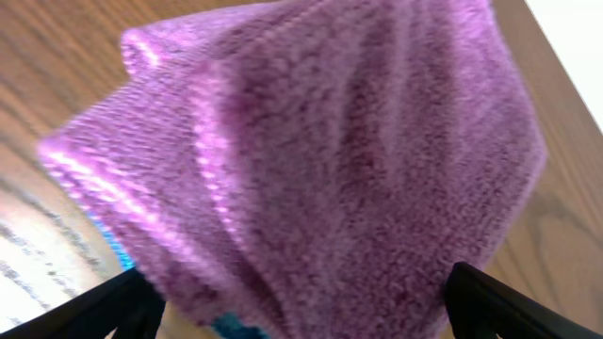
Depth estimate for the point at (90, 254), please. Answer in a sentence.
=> The z-distance from the camera to the point at (90, 254) is 12.2 centimetres.
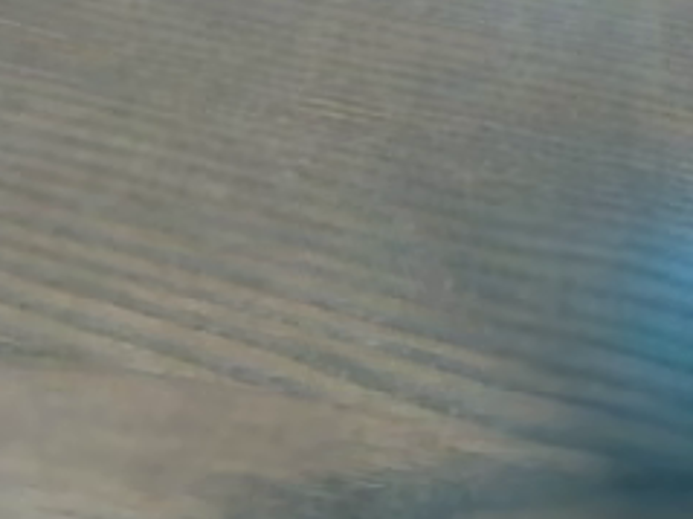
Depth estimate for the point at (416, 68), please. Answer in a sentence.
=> The z-distance from the camera to the point at (416, 68) is 25.8 centimetres.
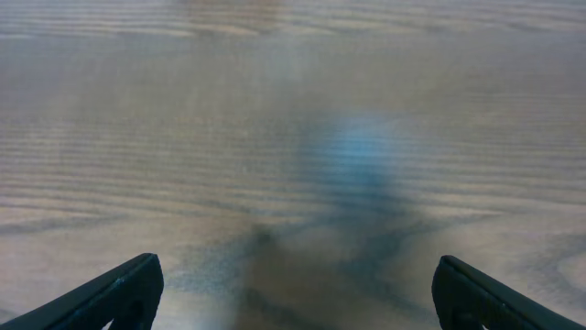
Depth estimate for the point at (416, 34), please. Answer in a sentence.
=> The z-distance from the camera to the point at (416, 34) is 28.0 centimetres.
